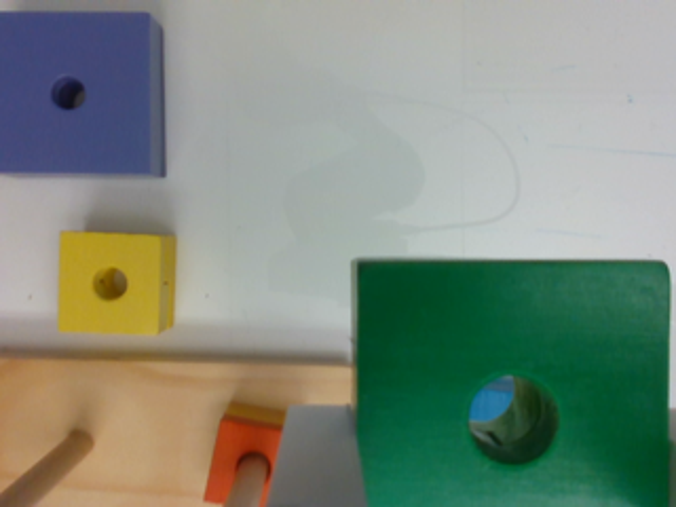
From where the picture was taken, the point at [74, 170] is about 13 inches away.
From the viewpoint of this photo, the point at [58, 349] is 14 inches away.
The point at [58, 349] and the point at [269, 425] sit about 5 inches from each other.
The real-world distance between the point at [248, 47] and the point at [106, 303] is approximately 6 inches.
